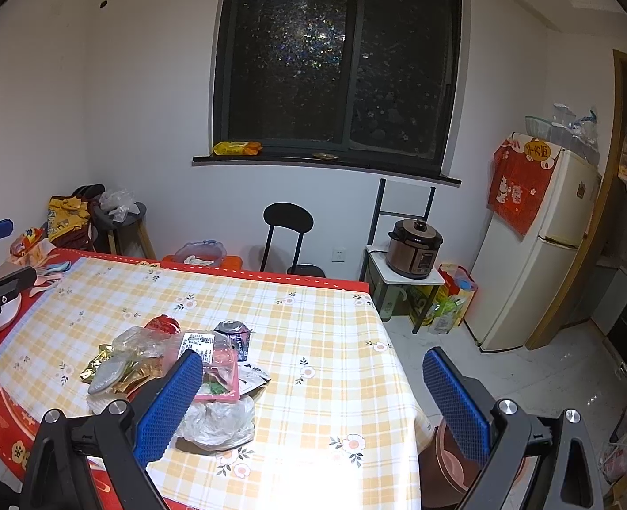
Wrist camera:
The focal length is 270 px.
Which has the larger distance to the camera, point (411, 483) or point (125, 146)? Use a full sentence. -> When point (411, 483) and point (125, 146) are compared by camera distance, the farther is point (125, 146).
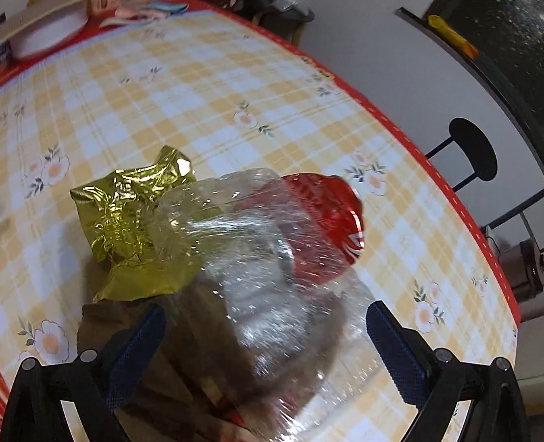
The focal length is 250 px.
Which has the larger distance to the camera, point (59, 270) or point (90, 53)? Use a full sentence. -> When point (59, 270) and point (90, 53) are compared by camera distance, the farther is point (90, 53).
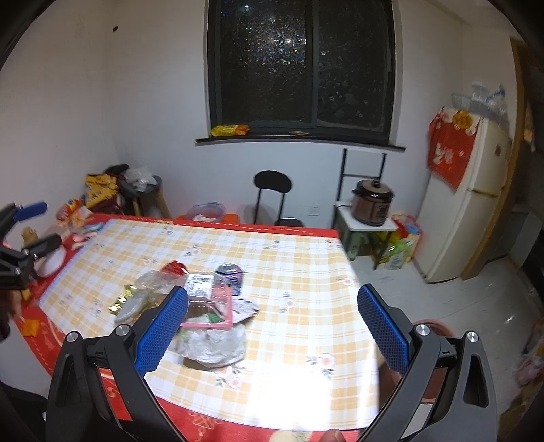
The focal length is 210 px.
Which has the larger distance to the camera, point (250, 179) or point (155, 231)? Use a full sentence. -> When point (250, 179) and point (155, 231) are compared by camera distance, the farther is point (250, 179).
